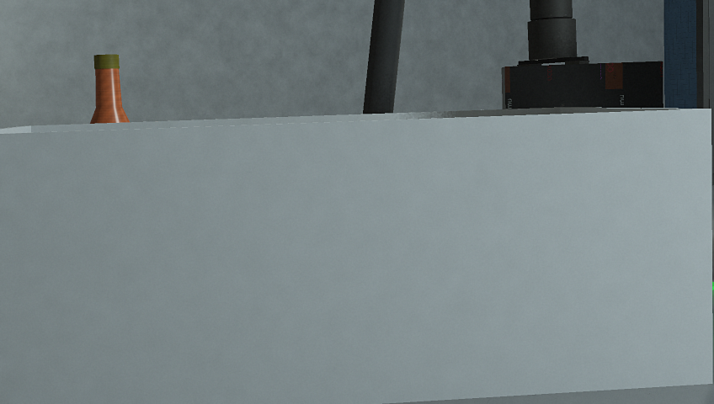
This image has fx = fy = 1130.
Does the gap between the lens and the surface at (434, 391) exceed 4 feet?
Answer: nope
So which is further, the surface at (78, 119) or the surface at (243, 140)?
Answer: the surface at (78, 119)
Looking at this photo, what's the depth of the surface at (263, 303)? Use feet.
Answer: 2.8 feet
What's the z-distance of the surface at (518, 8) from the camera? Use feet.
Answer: 15.3 feet
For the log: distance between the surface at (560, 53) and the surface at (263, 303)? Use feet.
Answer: 3.1 feet
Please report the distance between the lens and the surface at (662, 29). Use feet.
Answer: 16.7 feet
